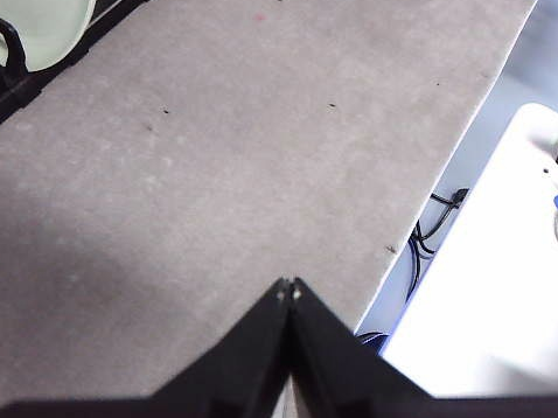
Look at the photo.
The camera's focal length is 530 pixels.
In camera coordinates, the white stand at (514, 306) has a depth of 0.467m.
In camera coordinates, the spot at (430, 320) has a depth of 0.455m.
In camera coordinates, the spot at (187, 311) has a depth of 0.424m.
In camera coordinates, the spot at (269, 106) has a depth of 0.519m.
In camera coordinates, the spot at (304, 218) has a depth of 0.472m.
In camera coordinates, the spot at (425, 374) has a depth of 0.434m.
